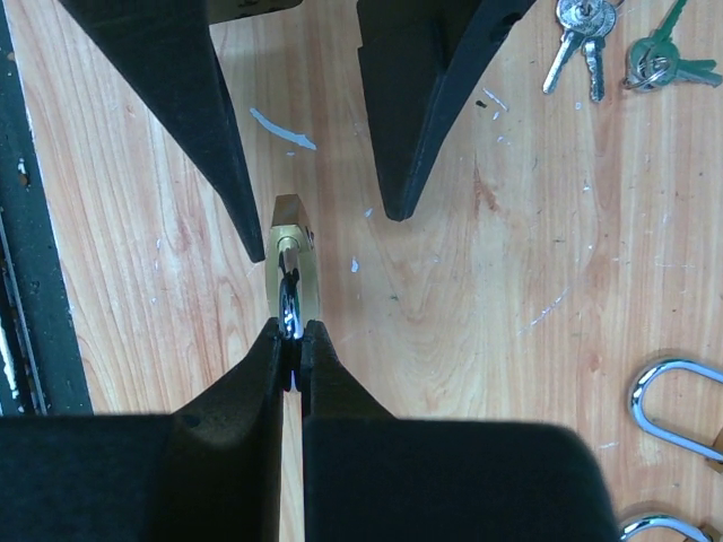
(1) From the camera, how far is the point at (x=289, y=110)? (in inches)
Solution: 8.5
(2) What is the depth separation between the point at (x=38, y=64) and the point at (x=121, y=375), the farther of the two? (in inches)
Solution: 1.3
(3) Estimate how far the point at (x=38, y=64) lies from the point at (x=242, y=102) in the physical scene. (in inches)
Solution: 3.5
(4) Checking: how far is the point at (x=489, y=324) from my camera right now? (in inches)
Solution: 10.0
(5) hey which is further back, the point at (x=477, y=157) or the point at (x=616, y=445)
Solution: point at (x=616, y=445)
